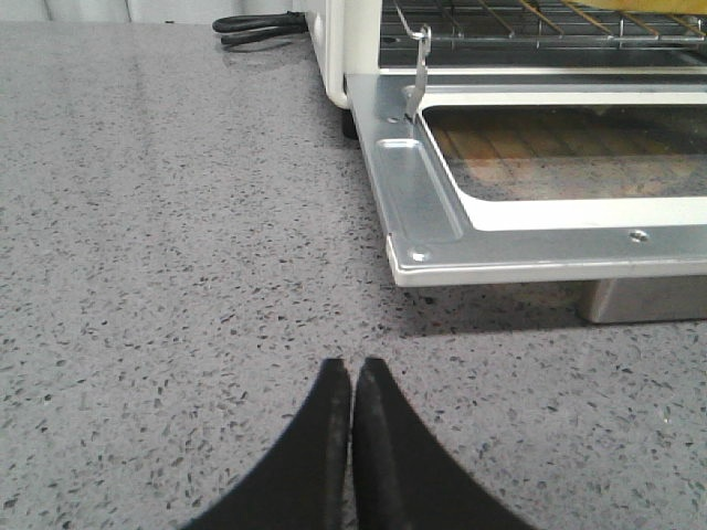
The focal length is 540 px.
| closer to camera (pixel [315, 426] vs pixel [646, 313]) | Pixel [315, 426]. |
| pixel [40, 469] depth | 149 mm. |
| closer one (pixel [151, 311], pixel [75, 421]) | Pixel [75, 421]. |
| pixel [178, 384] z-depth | 173 mm. |
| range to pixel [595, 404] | 167 mm. |
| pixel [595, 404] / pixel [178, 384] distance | 129 mm. |
